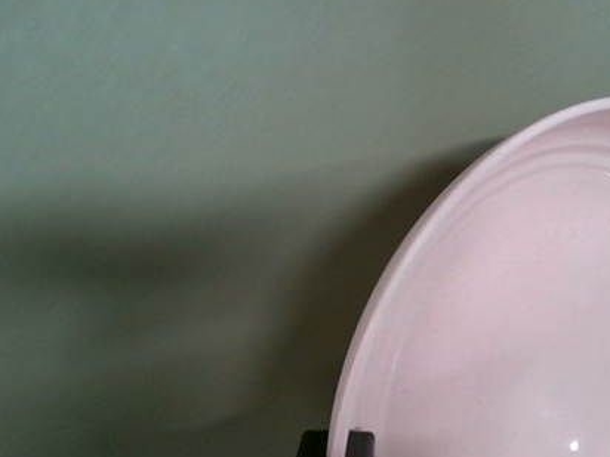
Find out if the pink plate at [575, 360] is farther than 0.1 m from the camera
Yes
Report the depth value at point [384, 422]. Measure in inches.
6.0
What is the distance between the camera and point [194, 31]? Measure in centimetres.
17.1
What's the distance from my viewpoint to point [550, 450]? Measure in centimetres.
17.4
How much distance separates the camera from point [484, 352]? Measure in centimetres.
16.0
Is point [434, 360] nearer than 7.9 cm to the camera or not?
No
